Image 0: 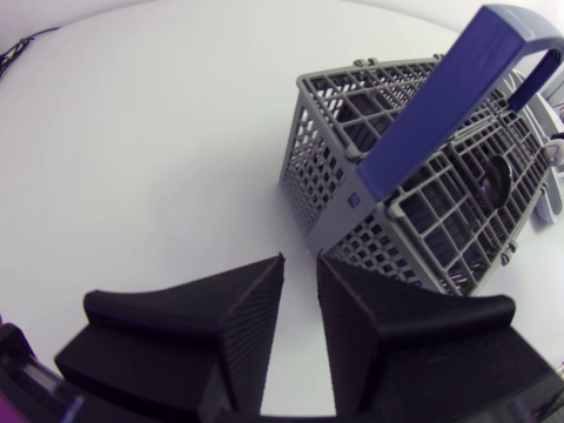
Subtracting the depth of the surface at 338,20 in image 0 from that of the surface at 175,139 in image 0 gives -14.6 centimeters.
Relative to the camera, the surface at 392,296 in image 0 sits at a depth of 5.5 centimeters.
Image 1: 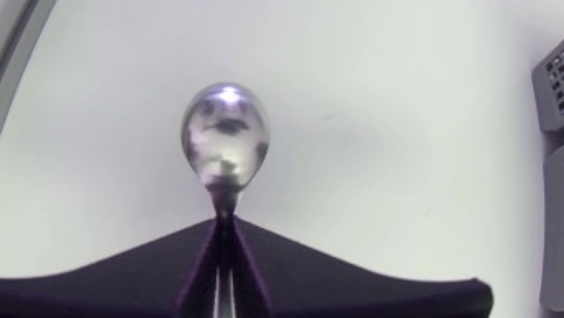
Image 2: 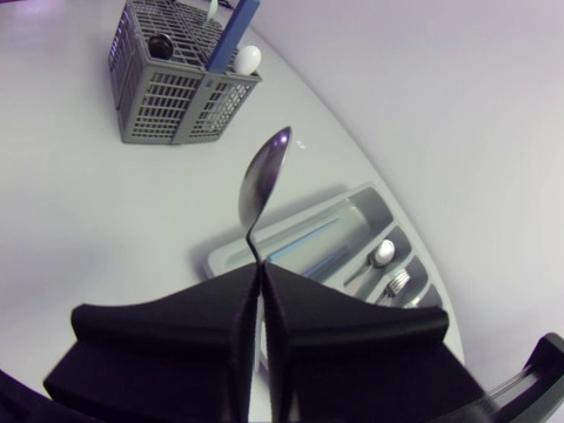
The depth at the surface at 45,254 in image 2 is 16.1 centimeters.
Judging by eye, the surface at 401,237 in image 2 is 45.2 centimeters from the camera.
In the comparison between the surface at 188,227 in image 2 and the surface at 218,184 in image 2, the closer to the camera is the surface at 188,227 in image 2.
